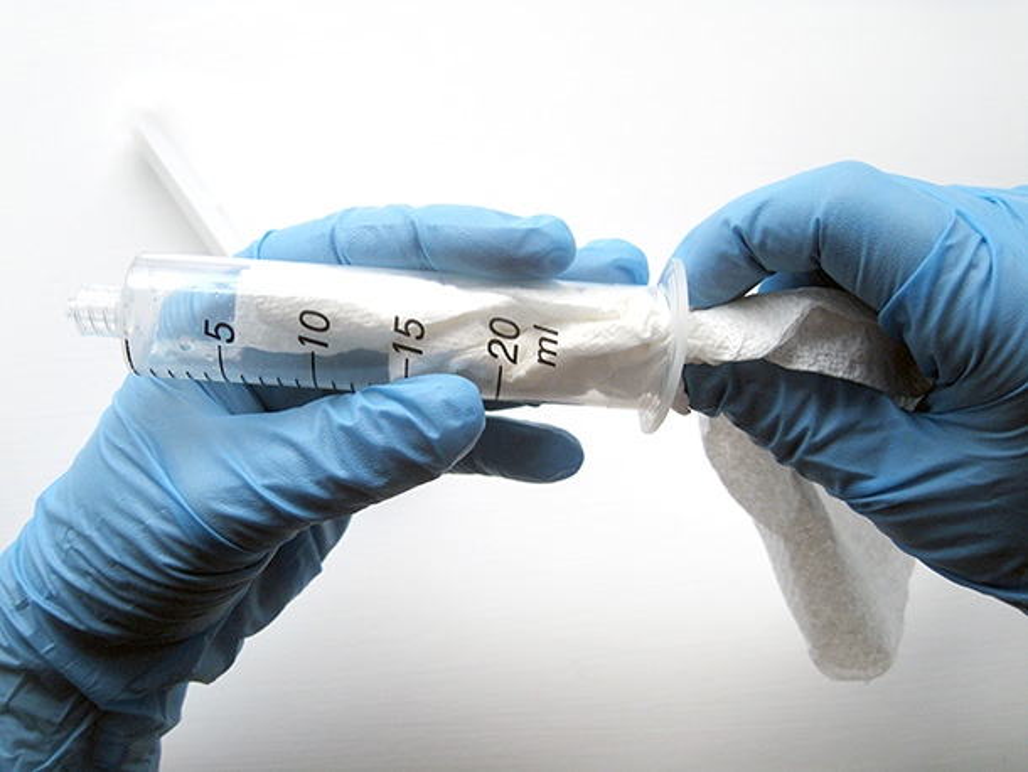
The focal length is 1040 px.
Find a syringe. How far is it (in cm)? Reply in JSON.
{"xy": [396, 331], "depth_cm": 17.6}
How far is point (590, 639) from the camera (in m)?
0.24
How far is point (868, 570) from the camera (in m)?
0.23
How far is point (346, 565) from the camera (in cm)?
25.6
